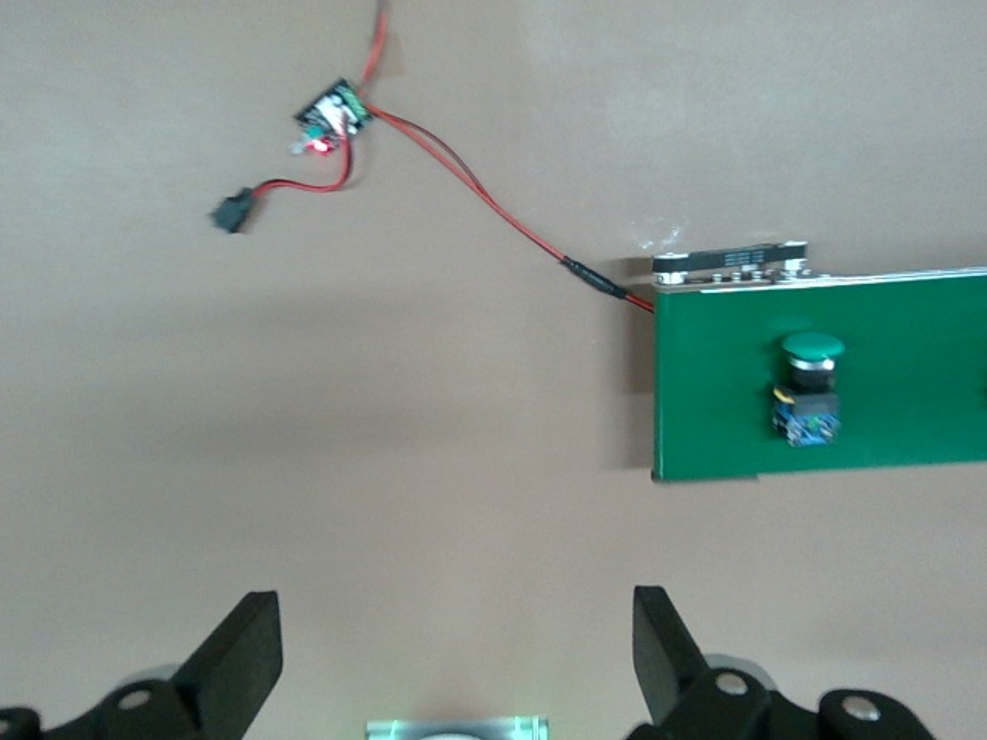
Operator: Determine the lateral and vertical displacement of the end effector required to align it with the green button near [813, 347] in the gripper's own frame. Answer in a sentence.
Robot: The alignment correction needed for the green button near [813, 347] in the gripper frame is 238 millimeters right and 60 millimeters up.
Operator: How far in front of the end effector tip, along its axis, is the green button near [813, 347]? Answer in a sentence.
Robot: Along the gripper's pointing direction, the green button near [813, 347] lies ahead of the fingertips by 272 millimeters.
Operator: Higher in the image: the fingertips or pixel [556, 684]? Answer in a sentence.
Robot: The fingertips are higher in the image.
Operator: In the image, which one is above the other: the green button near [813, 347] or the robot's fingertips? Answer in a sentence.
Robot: The green button near [813, 347] appears above the robot's fingertips in the image.
